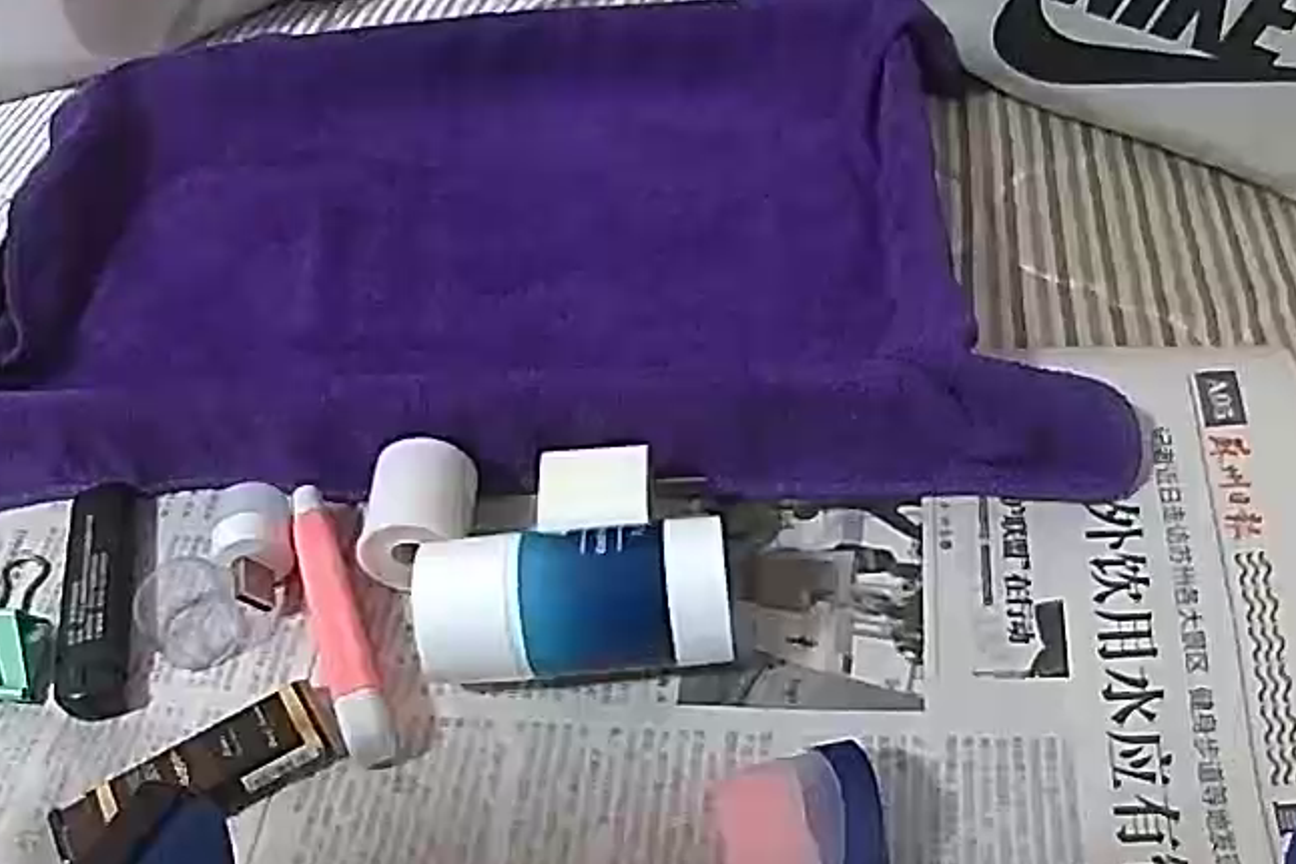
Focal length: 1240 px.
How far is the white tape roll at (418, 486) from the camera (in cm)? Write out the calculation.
Real span ≈ 4.2 cm
Edge pixels: (397, 590), (437, 439)
Apparent span = √((437 − 397)² + (590 − 439)²) = 156 px
Depth = focal length × real span / apparent span = 1240 × 4.2 / 156 = 33.4 cm
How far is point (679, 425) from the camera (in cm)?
32.4
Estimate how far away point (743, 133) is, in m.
0.447
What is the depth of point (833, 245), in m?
0.403
